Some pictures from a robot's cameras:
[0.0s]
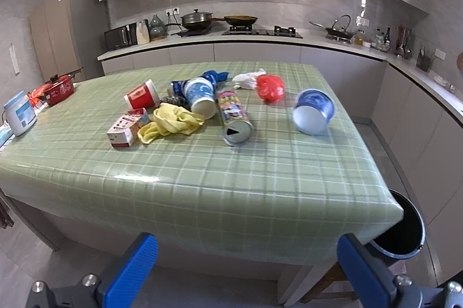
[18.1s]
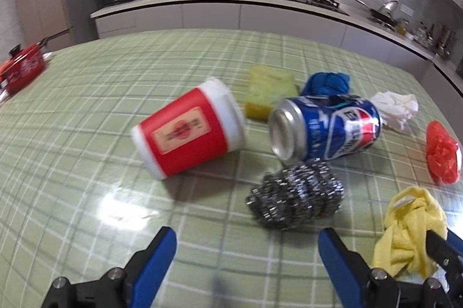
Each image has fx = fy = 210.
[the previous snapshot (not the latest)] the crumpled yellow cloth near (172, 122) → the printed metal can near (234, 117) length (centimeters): 12.0
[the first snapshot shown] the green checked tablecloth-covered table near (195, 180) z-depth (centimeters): 31.1
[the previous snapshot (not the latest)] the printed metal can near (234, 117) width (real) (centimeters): 4.1
